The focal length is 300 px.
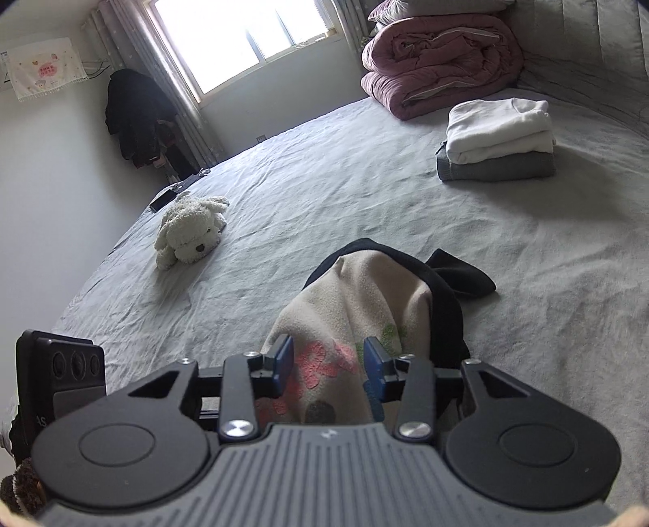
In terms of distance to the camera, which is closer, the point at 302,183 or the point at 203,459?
the point at 203,459

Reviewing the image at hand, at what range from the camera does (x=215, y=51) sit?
207.7 centimetres

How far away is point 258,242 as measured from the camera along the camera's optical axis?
0.567 metres

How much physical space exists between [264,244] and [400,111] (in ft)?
1.954

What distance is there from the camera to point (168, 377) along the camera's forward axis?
74mm

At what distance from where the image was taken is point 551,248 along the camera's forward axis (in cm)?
26.6

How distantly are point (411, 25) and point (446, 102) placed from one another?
0.272 metres

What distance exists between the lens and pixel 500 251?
300 mm

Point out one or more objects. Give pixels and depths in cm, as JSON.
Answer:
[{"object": "white plush dog", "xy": [191, 231], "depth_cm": 61.3}, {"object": "pink quilt", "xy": [438, 61], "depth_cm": 70.8}]

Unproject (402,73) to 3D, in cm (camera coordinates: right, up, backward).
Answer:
(23.3, 60.1, -76.2)

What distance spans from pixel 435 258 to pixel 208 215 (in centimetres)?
51.1

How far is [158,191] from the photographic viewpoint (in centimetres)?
244.3

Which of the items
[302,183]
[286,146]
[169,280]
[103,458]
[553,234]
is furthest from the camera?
[286,146]

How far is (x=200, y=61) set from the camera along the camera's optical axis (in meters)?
2.128

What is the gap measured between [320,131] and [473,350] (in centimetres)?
107.8

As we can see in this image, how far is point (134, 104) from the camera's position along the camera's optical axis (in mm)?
1895

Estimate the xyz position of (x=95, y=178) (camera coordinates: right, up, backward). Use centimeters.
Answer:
(-182.9, 71.9, -178.3)

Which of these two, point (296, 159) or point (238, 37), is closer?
point (296, 159)
